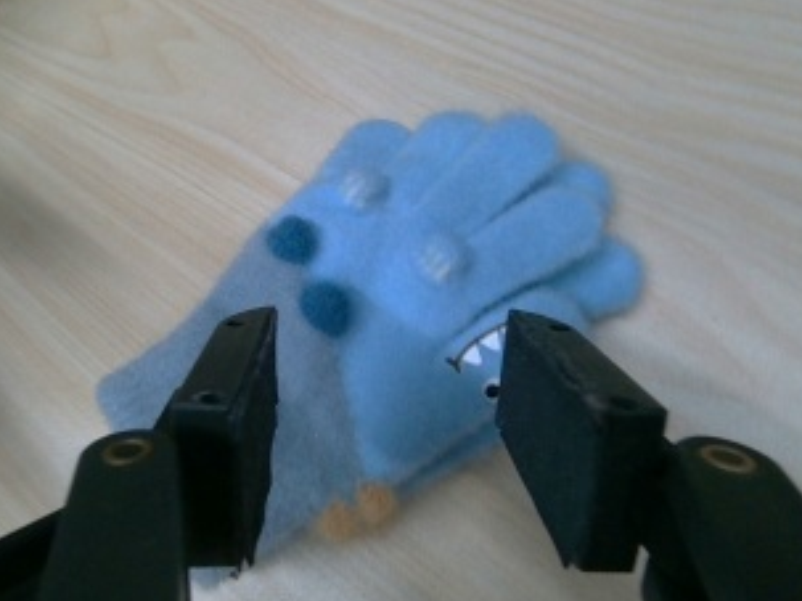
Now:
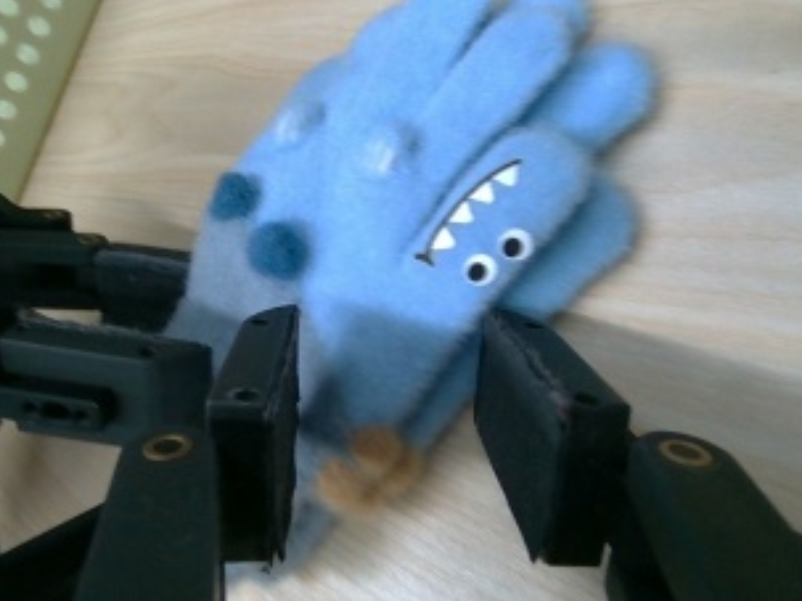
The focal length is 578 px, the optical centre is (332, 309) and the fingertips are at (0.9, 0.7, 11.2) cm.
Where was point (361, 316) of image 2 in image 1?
[391, 394]
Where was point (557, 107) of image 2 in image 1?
[577, 278]
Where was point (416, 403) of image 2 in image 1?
[416, 472]
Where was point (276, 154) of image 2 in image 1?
[338, 212]
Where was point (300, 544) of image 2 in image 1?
[266, 548]
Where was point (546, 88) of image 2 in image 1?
[575, 263]
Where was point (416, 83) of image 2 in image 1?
[477, 207]
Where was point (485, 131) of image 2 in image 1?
[523, 279]
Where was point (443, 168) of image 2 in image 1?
[484, 294]
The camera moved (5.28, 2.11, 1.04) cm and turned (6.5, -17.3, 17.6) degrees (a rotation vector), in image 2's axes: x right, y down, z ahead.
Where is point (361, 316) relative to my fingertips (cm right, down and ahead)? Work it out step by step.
Same point in image 1: (391, 394)
Lens distortion: small
Corrected for the turn = (391, 394) rotated by (-6.5, 17.3, -17.6) degrees = (617, 419)
Shift in x = 617 - 361 = 256 px
Pixels from centre = 617 - 332 = 285 px
Depth = (focal length · move right - pixels from centre · move ahead) / shift = (578 · 5.28 - 285 · 1.04) / 256 = (3051.84 - 296.4) / 256 = 2755.44 / 256 = 10.8 cm
Right of the camera = (x - centre x) · depth / focal length = (361 - 332) · 10.8 / 578 = 0.5 cm
Down from the camera = (y - centre y) · depth / focal length = (316 - 309) · 10.8 / 578 = 0.1 cm
Offset = (right, down, depth) - fingertips = (0.5, 0.1, 10.8) - (0.9, 0.7, 11.2) = (-0.4, -0.6, -0.4) cm
Between the fingers? yes
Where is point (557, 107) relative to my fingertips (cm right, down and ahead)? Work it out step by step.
Same point in image 1: (577, 278)
Lens distortion: small
Corrected for the turn = (577, 278) rotated by (-6.5, 17.3, -17.6) degrees = (799, 227)
Shift in x = 799 - 557 = 242 px
Pixels from centre = 799 - 332 = 467 px
Depth = (focal length · move right - pixels from centre · move ahead) / shift = (578 · 5.28 - 467 · 1.04) / 242 = (3051.84 - 485.68) / 242 = 2566.16 / 242 = 10.6 cm
Right of the camera = (x - centre x) · depth / focal length = (557 - 332) · 10.6 / 578 = 4.1 cm
Down from the camera = (y - centre y) · depth / focal length = (107 - 309) · 10.6 / 578 = -3.7 cm
Offset = (right, down, depth) - fingertips = (4.1, -3.7, 10.6) - (0.9, 0.7, 11.2) = (3.2, -4.4, -0.6) cm
Between the fingers? no
